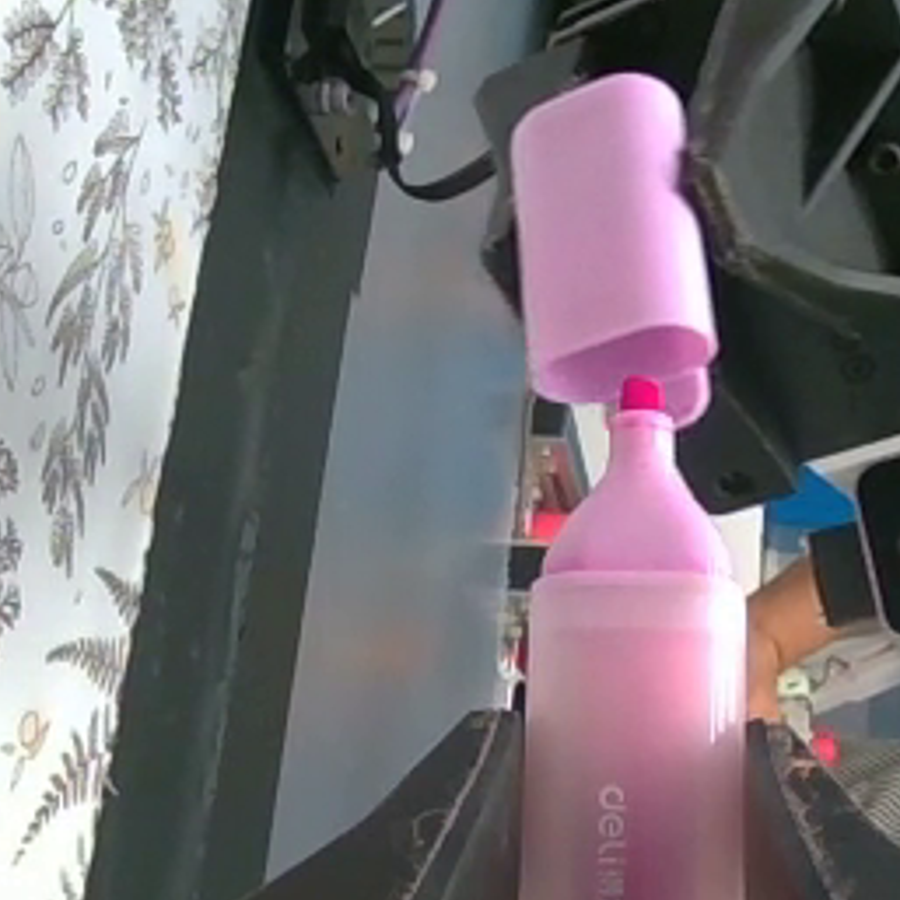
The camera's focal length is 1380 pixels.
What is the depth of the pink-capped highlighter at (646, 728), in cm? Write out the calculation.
Actual span ≈ 2.2 cm
Opposite edges: (526, 727), (739, 729)
Apparent span = √((739 − 526)² + (729 − 727)²) = 213 px
Distance from the camera = focal length × actual span ÷ apparent span = 1380 × 2.2 ÷ 213 = 14.3 cm
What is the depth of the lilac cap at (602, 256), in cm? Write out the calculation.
Actual span ≈ 2.3 cm
Opposite edges: (519, 268), (703, 242)
Apparent span = √((703 − 519)² + (268 − 242)²) = 186 px
Distance from the camera = focal length × actual span ÷ apparent span = 1380 × 2.3 ÷ 186 = 17.1 cm
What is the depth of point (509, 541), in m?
0.872
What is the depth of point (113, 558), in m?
0.323
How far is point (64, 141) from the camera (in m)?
0.290
